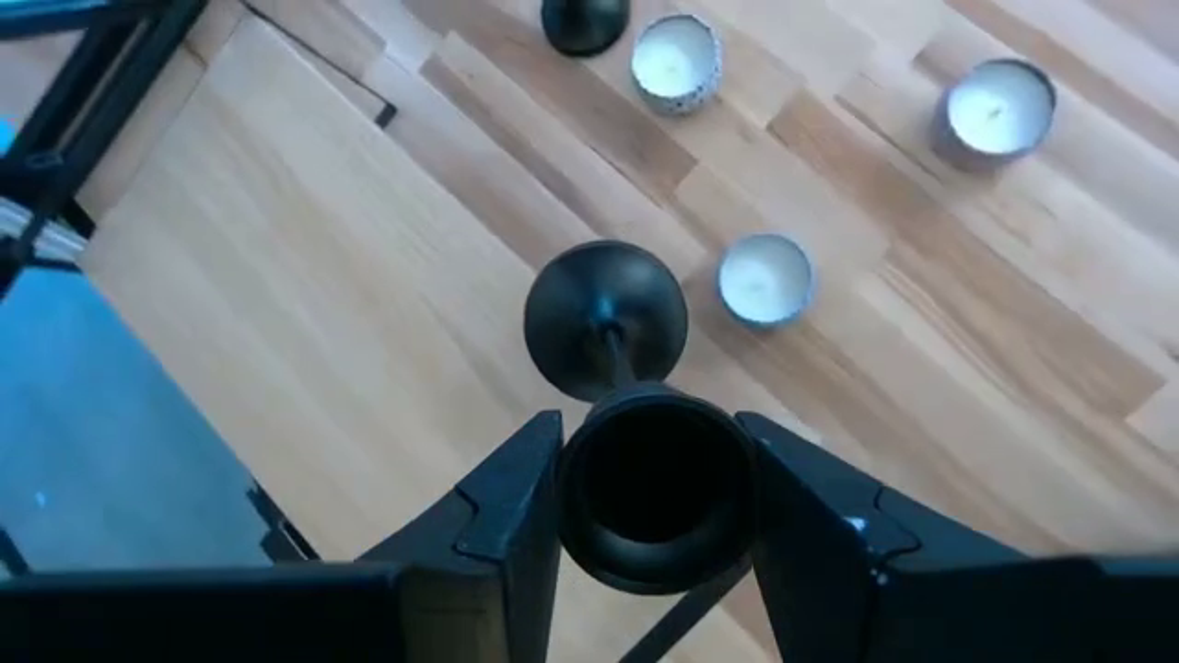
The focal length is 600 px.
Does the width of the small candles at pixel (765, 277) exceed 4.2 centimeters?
Yep

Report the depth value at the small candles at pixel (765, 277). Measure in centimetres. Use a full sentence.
The z-distance from the camera to the small candles at pixel (765, 277) is 39.2 centimeters.

